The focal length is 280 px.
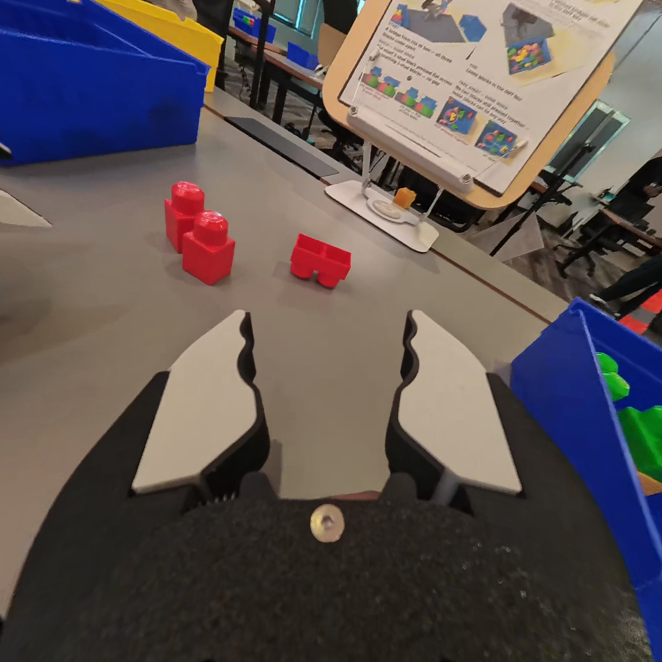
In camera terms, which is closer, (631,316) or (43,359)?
(43,359)

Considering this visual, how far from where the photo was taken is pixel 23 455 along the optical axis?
5.48 inches

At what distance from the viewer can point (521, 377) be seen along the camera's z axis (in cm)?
31.5

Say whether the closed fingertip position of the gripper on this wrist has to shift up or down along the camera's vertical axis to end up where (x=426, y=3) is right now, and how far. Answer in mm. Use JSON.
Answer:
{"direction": "up", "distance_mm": 443}

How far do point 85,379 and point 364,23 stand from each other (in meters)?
0.567

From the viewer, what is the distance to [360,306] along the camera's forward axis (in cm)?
32.8

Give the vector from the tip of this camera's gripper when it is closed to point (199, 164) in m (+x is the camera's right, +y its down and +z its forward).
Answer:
(-0.195, -0.239, 0.271)

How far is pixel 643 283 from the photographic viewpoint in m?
2.976

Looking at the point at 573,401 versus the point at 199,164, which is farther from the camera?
the point at 199,164

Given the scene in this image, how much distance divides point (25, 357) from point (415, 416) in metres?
0.227

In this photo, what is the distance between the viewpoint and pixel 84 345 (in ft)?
0.605

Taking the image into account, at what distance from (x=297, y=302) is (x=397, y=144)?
0.295 meters

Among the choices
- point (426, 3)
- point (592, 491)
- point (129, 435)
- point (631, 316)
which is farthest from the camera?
point (631, 316)

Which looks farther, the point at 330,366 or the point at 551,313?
the point at 551,313

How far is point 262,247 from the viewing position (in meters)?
0.333

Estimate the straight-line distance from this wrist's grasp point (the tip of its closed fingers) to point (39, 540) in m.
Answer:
0.117

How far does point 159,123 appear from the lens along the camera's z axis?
0.374 metres

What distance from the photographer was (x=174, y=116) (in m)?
0.388

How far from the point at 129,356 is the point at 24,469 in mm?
75

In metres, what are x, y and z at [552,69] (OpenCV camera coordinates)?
(0.289, -0.342, 0.362)

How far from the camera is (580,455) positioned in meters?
0.176

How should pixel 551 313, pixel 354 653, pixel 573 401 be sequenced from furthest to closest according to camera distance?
pixel 551 313 > pixel 573 401 > pixel 354 653

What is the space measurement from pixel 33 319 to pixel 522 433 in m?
0.272

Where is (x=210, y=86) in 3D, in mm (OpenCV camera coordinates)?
(-287, -583, 663)

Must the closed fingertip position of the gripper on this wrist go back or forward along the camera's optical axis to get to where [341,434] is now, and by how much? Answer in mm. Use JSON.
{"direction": "forward", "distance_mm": 66}

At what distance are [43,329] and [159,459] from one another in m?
0.193

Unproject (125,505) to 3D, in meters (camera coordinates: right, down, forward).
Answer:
(-0.041, 0.035, 0.055)
